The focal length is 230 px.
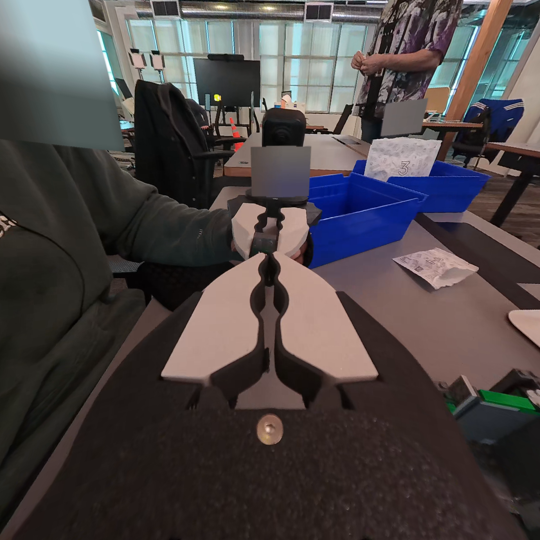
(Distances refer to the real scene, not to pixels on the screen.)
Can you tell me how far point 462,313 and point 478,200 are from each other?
3.672m

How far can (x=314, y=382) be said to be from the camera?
2.63 inches

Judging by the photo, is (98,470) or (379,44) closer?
(98,470)

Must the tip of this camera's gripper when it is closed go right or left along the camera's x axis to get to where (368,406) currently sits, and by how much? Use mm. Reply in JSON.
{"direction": "right", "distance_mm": 25}

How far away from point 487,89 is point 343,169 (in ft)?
19.808

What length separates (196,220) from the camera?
357 mm

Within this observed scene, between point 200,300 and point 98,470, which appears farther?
point 200,300

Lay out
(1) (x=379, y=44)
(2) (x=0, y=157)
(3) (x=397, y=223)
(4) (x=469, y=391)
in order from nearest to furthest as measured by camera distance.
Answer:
(4) (x=469, y=391) < (2) (x=0, y=157) < (3) (x=397, y=223) < (1) (x=379, y=44)

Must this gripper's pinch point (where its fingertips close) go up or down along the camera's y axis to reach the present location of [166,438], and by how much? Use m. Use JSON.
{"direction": "down", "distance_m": 0.044}

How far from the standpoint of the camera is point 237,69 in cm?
451.0

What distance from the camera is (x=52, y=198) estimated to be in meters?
0.245

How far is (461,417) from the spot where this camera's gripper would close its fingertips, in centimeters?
19.7

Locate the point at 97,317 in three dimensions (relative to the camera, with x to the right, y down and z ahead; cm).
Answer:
(-21.0, 5.8, 27.6)

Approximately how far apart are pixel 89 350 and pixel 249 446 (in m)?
0.278

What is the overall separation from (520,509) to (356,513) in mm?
244

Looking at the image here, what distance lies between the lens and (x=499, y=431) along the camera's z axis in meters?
0.178

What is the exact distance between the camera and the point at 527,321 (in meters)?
0.317

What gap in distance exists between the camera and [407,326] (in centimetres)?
31.0

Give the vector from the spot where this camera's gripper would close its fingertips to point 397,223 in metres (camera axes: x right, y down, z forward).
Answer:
(0.257, -0.086, 0.312)

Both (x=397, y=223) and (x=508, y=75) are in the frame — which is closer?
(x=397, y=223)

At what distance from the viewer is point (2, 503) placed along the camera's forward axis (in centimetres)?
15.7

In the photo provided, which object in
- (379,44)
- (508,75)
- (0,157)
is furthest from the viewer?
(508,75)

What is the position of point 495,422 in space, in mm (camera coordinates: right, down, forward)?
(172, 116, 172)

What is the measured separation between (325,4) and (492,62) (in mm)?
3303

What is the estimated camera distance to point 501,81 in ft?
13.560

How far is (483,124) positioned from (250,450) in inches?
159.82

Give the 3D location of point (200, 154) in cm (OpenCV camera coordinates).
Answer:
(-34.8, -58.1, 114.2)
